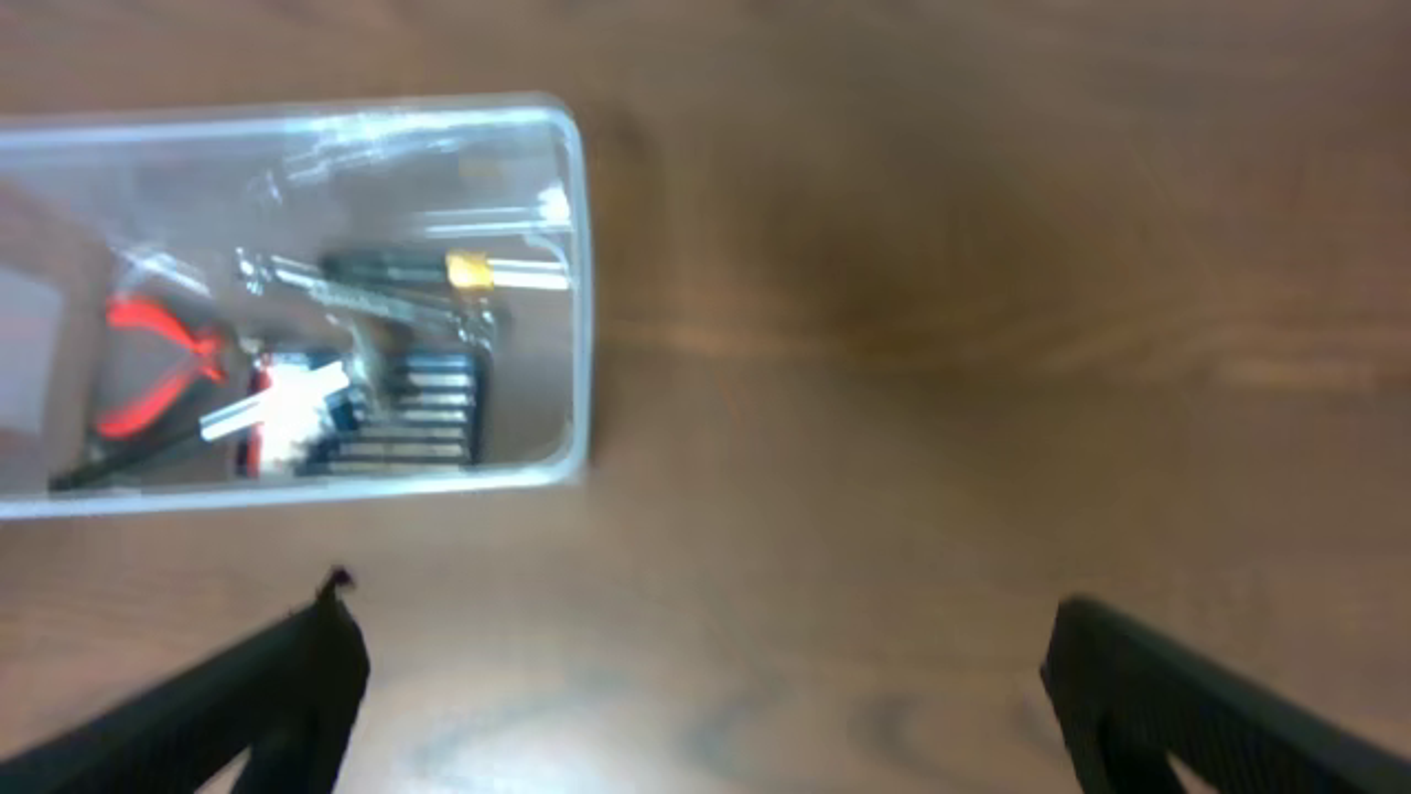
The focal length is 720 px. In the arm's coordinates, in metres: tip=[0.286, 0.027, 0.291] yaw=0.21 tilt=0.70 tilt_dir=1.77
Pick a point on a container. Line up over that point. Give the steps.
Container: at (408, 199)
Where the gripper would land: (694, 611)
Error right in the image ~ -0.179 m
Error up in the image ~ 0.243 m
Image right, in the arm's axes = (cos(yaw), sin(yaw)) = (cos(0.21), sin(0.21)) = (0.978, 0.208)
Image up, in the arm's axes = (-sin(yaw), cos(yaw)) = (-0.208, 0.978)
Move = error right * image right + error up * image up = -0.179 * (0.978, 0.208) + 0.243 * (-0.208, 0.978) = (-0.226, 0.200) m
Goal = tip + move = (0.286, 0.027) + (-0.226, 0.200) = (0.060, 0.227) m
Length of the move = sqrt((-0.226)**2 + 0.200**2) = 0.302 m
Lined up before moving (within 0.02 m)? 0.302 >= 0.02, so no
